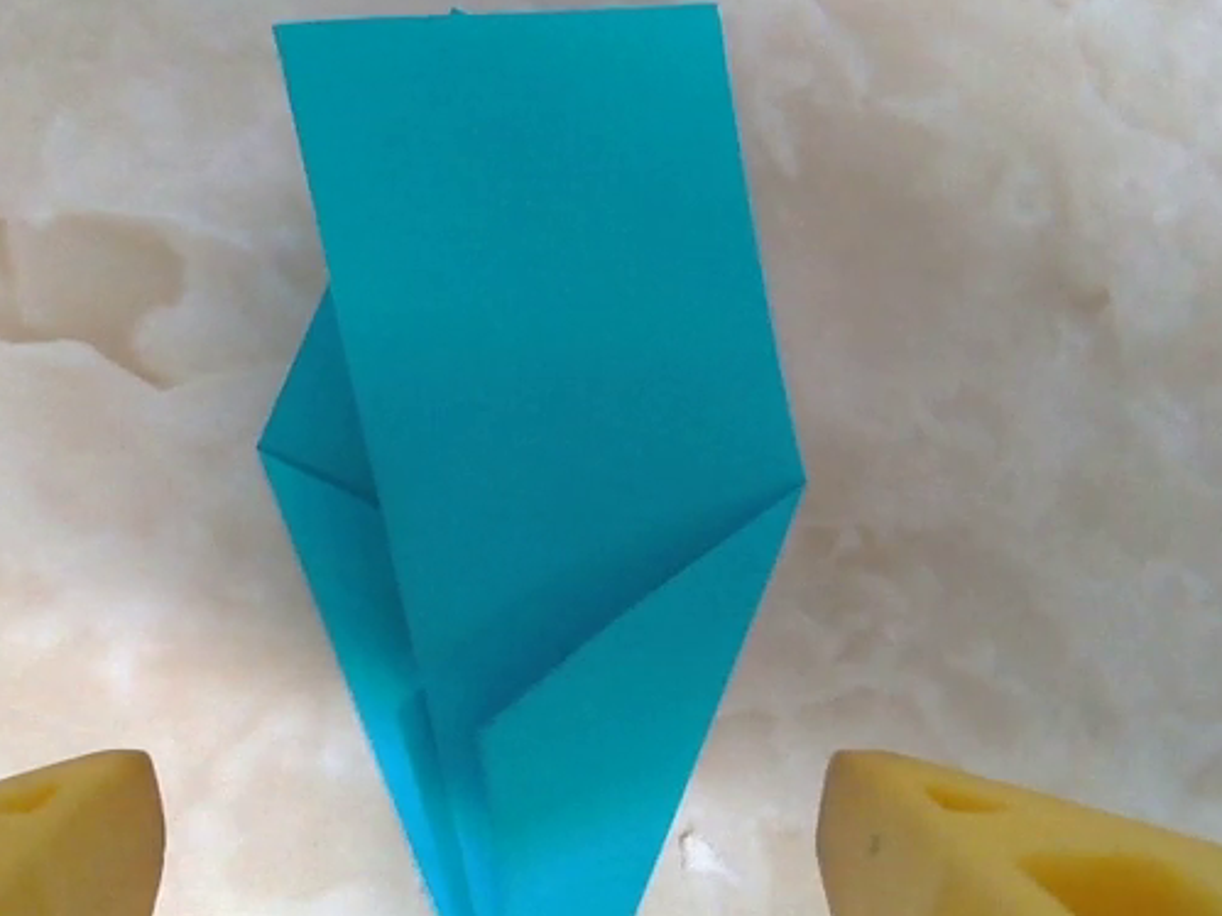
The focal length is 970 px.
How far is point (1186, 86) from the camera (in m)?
0.235
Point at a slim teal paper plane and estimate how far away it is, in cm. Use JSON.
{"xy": [527, 449], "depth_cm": 15.1}
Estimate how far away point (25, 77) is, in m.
0.169
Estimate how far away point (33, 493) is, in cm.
16.4
